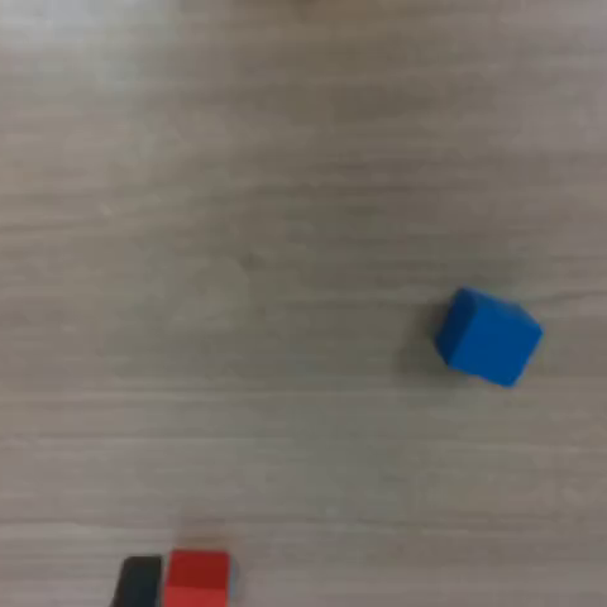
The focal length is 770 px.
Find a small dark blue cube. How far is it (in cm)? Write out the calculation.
Pixel: (487, 338)
Edges: (446, 318), (529, 356)
Size in the image = √((529 - 446)² + (356 - 318)²) = 91 px
Actual size ≈ 3.2 cm
Distance = focal length · actual size / size in the image = 770 · 3.2 / 91 = 27.1 cm
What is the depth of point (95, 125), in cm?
28.9
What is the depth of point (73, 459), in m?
0.325
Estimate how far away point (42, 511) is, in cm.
33.2
